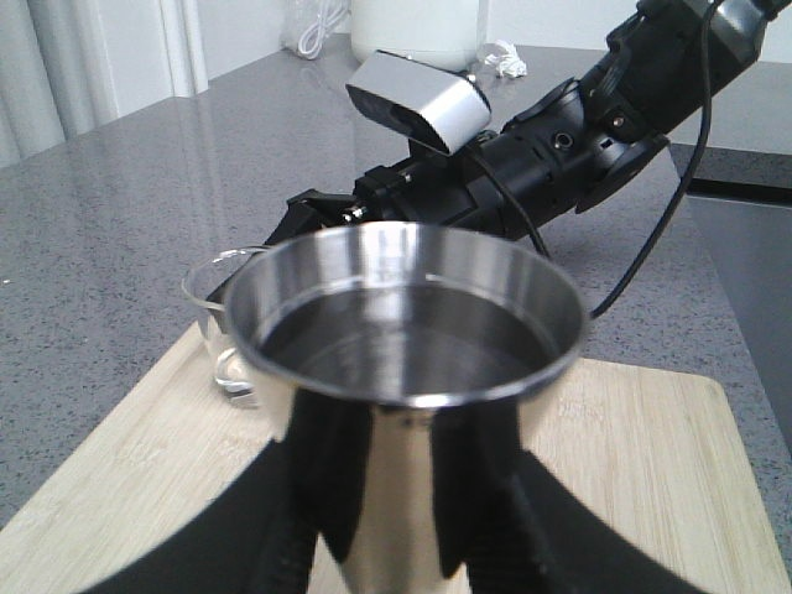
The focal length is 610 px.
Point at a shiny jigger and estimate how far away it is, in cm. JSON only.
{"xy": [400, 345], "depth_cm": 10.1}
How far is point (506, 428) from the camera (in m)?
0.068
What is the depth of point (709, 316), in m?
0.396
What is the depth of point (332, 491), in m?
0.076
